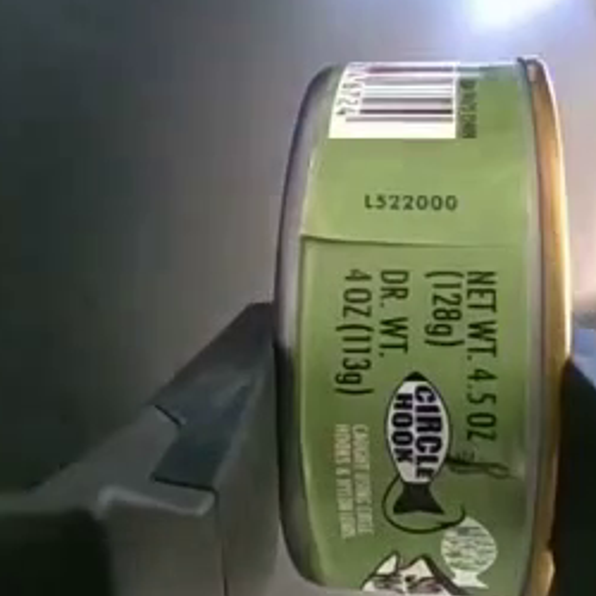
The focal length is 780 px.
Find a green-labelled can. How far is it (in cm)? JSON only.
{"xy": [418, 292], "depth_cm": 8.6}
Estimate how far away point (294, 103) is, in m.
0.259
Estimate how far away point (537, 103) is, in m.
0.098
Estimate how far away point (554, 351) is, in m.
0.085
